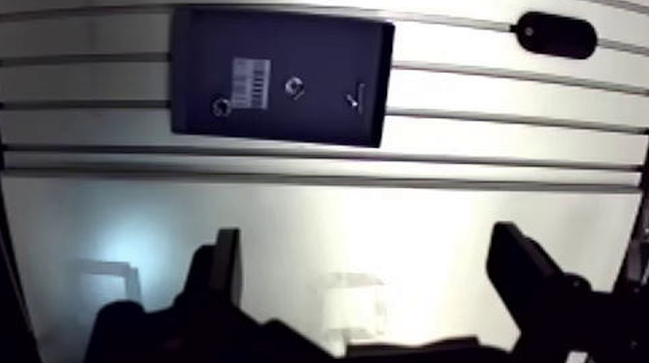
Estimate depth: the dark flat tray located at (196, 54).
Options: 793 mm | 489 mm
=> 489 mm
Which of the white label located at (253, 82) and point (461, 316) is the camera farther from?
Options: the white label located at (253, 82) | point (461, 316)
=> point (461, 316)
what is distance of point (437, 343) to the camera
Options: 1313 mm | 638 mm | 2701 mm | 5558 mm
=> 638 mm
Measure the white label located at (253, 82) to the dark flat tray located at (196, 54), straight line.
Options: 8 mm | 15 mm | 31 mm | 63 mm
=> 63 mm
